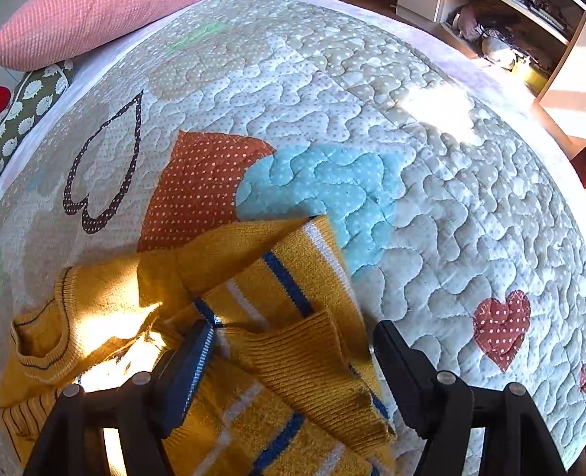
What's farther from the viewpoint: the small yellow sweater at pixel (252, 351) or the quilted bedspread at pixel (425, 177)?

I'd go with the quilted bedspread.

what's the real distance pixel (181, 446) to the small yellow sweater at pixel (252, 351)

They're about 0.058 m apart.

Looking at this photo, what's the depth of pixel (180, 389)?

Depth: 0.071 m.

